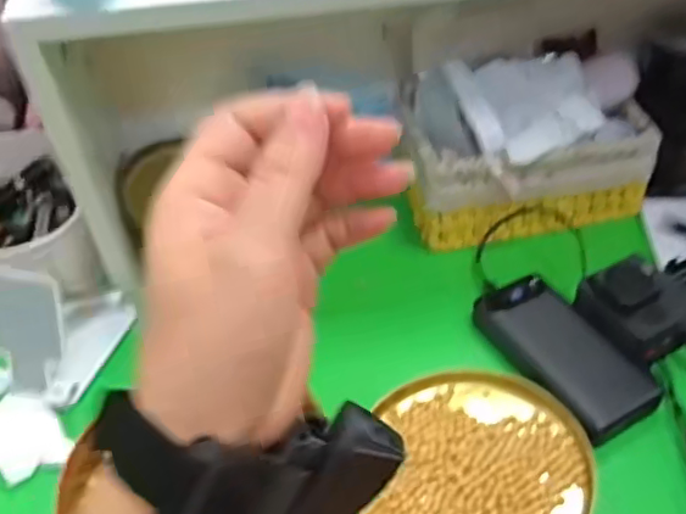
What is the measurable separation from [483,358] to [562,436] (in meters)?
0.10

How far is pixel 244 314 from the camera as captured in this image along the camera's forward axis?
21.3 centimetres

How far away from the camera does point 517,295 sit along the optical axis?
0.56 meters

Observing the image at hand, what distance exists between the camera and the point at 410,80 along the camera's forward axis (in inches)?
26.32

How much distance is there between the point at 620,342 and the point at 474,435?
0.442 feet

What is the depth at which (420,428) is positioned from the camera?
1.626ft

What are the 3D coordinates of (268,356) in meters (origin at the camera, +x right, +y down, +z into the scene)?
(-0.023, 0.032, 0.221)

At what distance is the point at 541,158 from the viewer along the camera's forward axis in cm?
58.7

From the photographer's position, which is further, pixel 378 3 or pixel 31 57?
pixel 378 3

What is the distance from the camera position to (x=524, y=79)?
62.2 cm

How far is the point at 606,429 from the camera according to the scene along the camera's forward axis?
1.515ft

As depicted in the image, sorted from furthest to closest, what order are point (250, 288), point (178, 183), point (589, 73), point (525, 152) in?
1. point (589, 73)
2. point (525, 152)
3. point (178, 183)
4. point (250, 288)

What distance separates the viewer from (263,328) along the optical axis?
0.708 ft

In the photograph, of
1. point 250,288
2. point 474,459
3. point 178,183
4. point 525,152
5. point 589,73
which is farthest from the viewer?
point 589,73

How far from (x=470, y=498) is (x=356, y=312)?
0.20m

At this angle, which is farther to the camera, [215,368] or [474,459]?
[474,459]

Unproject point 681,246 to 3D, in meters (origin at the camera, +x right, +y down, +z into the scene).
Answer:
(0.311, -0.010, 0.594)

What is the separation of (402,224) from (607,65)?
9.89 inches

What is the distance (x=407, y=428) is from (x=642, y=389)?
0.18 metres

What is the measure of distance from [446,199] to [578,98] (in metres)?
0.16

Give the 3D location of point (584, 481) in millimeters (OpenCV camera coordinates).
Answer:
(166, 155, 448)

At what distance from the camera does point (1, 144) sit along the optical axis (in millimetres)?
645

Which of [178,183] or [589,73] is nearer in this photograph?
[178,183]
